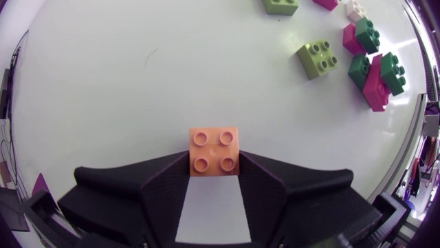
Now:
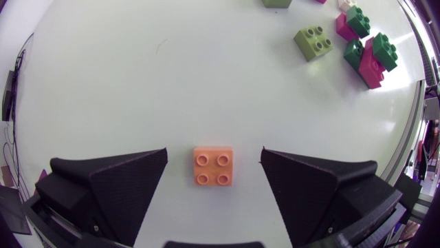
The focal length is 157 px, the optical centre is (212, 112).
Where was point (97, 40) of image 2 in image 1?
[87, 44]
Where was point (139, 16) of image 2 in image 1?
[130, 19]
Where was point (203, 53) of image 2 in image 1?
[196, 66]
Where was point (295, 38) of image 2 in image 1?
[299, 52]
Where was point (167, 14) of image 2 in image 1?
[159, 19]
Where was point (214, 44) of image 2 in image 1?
[209, 56]
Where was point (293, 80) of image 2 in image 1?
[293, 100]
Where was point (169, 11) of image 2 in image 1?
[161, 15]
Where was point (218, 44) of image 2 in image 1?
[212, 56]
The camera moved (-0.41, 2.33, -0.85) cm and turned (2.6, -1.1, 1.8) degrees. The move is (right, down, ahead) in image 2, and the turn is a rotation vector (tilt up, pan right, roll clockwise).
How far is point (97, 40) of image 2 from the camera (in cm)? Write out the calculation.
Match in image 1: (87, 44)
Lens distortion: too large to triangulate
Depth ≈ 15.9 cm
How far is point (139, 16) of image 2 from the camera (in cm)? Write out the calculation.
Match in image 1: (130, 19)
Lens distortion: too large to triangulate
Depth ≈ 15.6 cm
